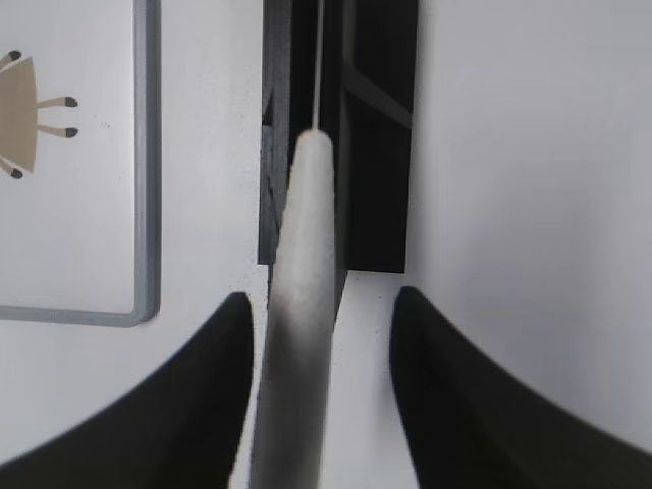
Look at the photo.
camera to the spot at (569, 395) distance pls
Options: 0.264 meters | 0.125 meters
0.264 meters
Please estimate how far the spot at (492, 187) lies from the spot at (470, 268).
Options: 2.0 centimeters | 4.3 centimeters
4.3 centimeters
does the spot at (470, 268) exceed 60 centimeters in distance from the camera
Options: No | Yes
No
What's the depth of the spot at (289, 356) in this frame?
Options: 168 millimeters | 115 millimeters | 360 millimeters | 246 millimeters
115 millimeters
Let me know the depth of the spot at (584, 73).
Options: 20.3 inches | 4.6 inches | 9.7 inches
9.7 inches
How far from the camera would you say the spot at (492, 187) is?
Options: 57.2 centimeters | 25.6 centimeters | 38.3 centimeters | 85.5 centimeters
25.6 centimeters
